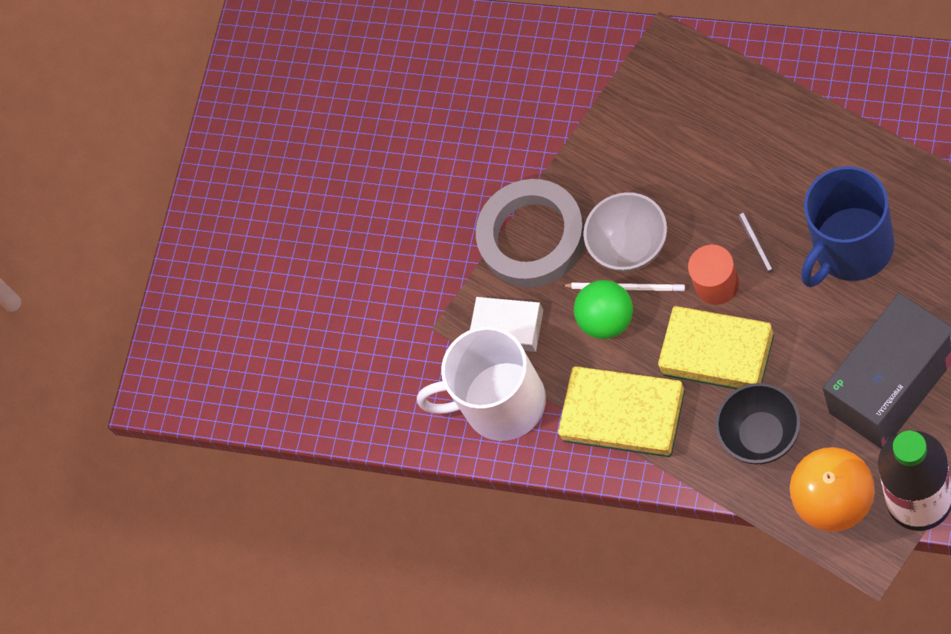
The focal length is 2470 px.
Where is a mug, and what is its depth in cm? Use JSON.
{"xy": [847, 226], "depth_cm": 252.2}
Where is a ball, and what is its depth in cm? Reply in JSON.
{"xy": [603, 309], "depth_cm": 248.9}
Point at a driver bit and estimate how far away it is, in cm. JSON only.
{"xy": [755, 243], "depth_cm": 253.4}
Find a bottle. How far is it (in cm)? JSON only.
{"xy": [915, 480], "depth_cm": 227.9}
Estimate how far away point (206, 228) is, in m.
2.69
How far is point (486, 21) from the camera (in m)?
2.71
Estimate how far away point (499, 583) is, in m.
3.38
